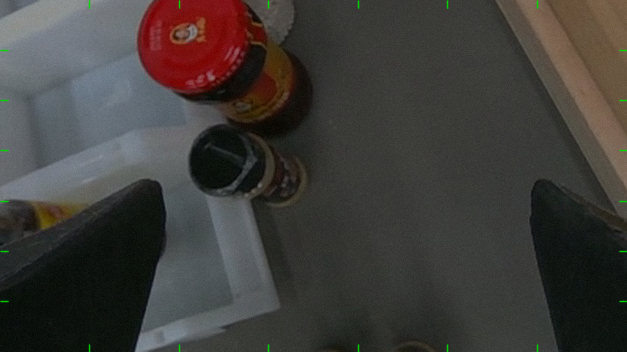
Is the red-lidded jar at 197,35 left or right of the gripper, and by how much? Left by 0.084 m
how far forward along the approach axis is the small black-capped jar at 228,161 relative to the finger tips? 0.117 m
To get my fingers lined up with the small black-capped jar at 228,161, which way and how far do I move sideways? Left by 0.069 m
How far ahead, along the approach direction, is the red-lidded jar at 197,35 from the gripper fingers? 0.165 m
